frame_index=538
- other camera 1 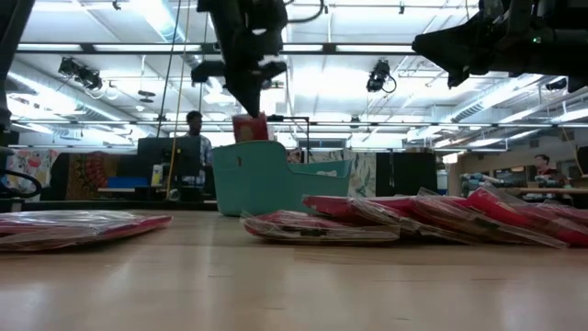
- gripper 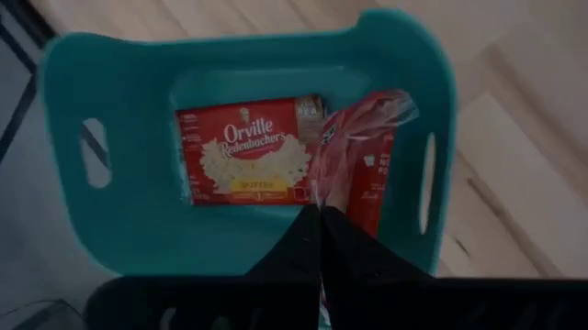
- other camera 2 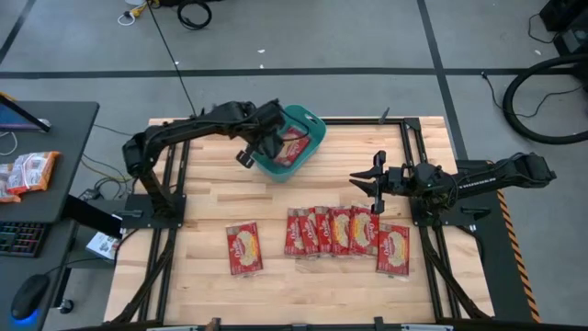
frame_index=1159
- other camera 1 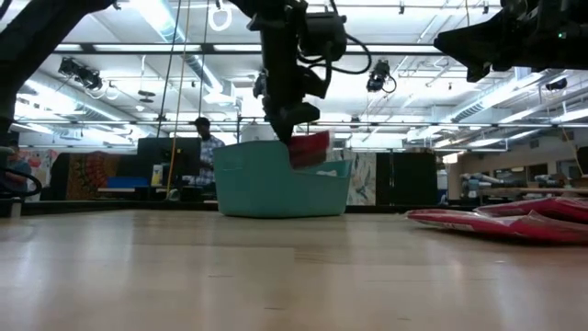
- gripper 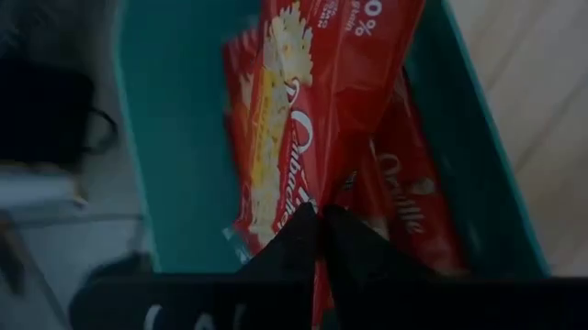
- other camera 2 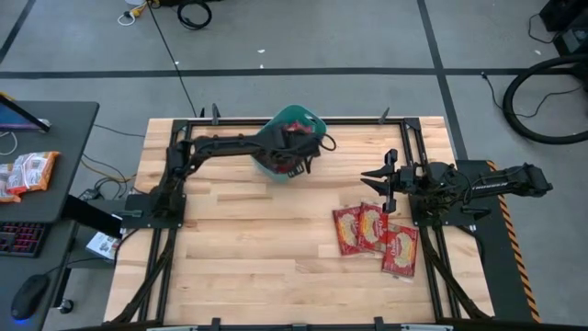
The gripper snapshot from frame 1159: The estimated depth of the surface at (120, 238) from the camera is 1.669 m.
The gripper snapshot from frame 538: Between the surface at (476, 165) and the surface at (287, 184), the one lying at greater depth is the surface at (287, 184).
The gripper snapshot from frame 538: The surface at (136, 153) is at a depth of 0.283 m.
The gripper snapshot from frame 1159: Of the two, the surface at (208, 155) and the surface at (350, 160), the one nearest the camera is the surface at (350, 160).
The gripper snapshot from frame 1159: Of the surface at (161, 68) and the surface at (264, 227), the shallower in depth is the surface at (264, 227).
